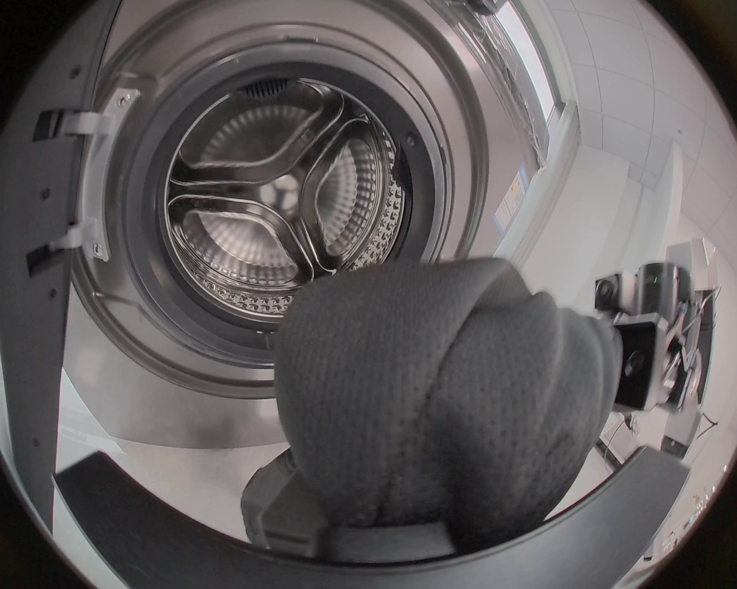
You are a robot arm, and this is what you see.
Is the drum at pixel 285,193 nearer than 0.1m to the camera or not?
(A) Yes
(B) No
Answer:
B
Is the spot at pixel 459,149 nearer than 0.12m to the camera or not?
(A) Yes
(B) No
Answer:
B
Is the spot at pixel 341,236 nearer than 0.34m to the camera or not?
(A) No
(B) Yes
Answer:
A
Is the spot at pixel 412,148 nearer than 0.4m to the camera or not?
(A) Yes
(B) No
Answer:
A
